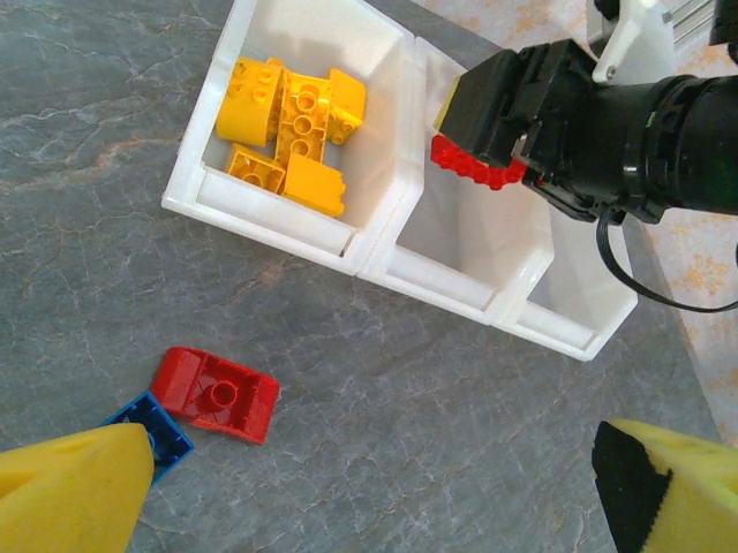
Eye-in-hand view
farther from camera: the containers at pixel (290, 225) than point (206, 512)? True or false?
True.

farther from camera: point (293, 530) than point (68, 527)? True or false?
True.

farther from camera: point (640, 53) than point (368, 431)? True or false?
False.

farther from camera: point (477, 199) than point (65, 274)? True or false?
True.

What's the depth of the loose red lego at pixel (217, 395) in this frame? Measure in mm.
224 millimeters.

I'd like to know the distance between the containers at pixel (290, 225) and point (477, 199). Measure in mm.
193 millimeters.

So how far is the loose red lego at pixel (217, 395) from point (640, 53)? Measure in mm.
278 millimeters.

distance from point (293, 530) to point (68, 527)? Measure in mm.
190 millimeters.

